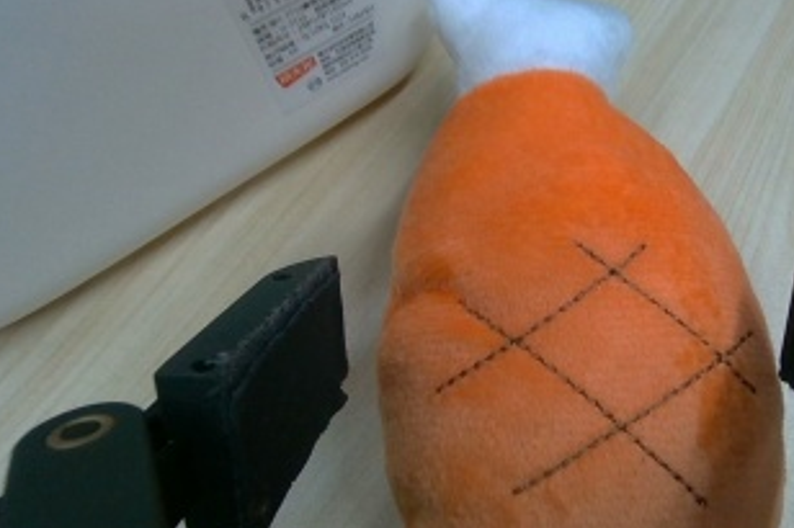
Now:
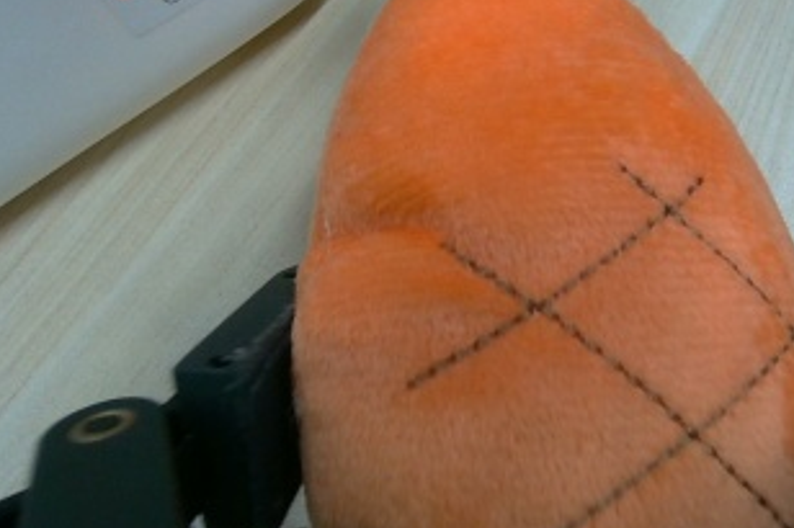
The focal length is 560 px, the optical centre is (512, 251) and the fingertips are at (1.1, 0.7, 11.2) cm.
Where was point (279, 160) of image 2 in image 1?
[370, 208]
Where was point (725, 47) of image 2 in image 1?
[728, 135]
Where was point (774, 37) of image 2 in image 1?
[768, 129]
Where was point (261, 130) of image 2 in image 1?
[357, 183]
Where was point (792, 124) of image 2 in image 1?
[780, 200]
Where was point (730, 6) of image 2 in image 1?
[733, 102]
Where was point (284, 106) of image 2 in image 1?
[376, 164]
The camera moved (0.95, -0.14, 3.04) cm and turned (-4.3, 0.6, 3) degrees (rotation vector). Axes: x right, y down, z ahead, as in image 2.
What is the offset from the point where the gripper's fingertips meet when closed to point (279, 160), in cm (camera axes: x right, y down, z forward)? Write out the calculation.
Match in image 1: (370, 208)
Lens distortion: small
Corrected for the turn = (370, 208) rotated by (4.3, -0.6, -3) degrees = (359, 173)
Disparity in x = 359 - 279 = 80 px
Pixels from centre = 359 - 512 = -153 px
Depth = (focal length · move right - pixels from centre · move ahead) / disparity = (560 · 0.95 - (-153) · 3.04) / 80 = (532 - (-465.12)) / 80 = 997.12 / 80 = 12.5 cm
Right of the camera = (x - centre x) · depth / focal length = (279 - 512) · 12.5 / 560 = -5.2 cm
Down from the camera = (y - centre y) · depth / focal length = (160 - 251) · 12.5 / 560 = -2.0 cm
Offset = (right, down, depth) - fingertips = (-5.2, -2.0, 12.5) - (1.1, 0.7, 11.2) = (-6.3, -2.7, 1.3) cm
Between the fingers? no
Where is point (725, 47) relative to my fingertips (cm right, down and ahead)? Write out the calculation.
Match in image 1: (728, 135)
Lens distortion: small
Corrected for the turn = (728, 135) rotated by (4.3, -0.6, -3) degrees = (718, 80)
Disparity in y = 80 - 47 = 33 px
Pixels from centre = 80 - 251 = -171 px
Depth = (focal length · move down - pixels from centre · move ahead) / disparity = (560 · (-0.14) - (-171) · 3.04) / 33 = (-78.4 - (-519.84)) / 33 = 441.44 / 33 = 13.4 cm
Right of the camera = (x - centre x) · depth / focal length = (725 - 512) · 13.4 / 560 = 5.1 cm
Down from the camera = (y - centre y) · depth / focal length = (47 - 251) · 13.4 / 560 = -4.9 cm
Offset = (right, down, depth) - fingertips = (5.1, -4.9, 13.4) - (1.1, 0.7, 11.2) = (4.0, -5.6, 2.2) cm
Between the fingers? no
